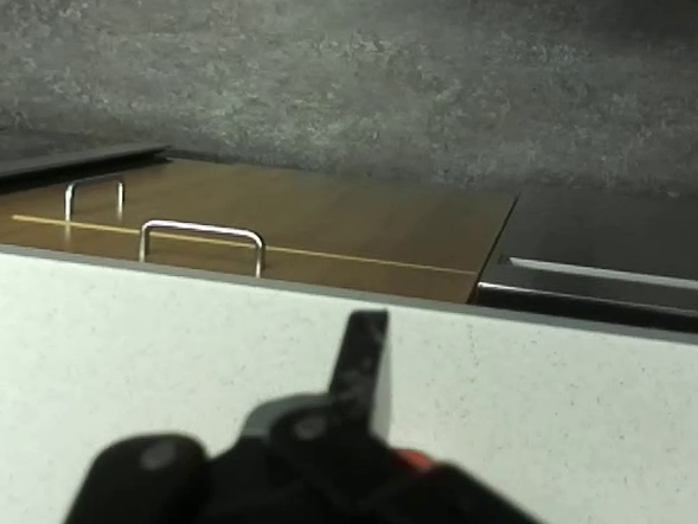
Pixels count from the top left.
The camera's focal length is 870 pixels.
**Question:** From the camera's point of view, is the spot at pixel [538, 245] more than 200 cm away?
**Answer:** No

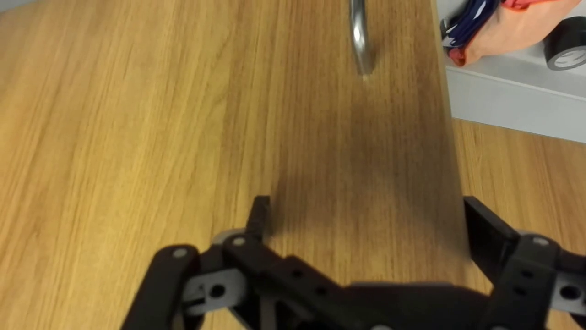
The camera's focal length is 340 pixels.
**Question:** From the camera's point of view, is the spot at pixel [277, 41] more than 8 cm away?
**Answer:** Yes

